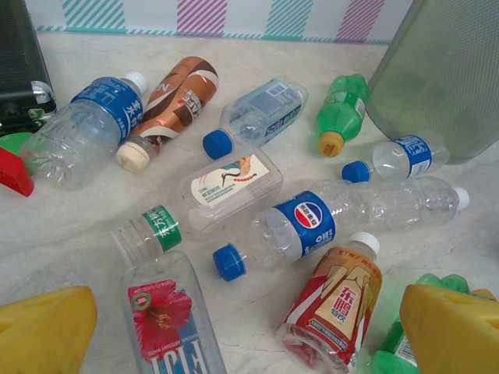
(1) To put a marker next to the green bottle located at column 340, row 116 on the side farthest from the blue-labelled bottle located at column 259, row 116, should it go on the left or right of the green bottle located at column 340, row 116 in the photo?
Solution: right
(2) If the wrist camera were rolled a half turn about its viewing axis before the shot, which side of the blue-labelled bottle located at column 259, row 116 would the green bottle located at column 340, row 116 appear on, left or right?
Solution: left
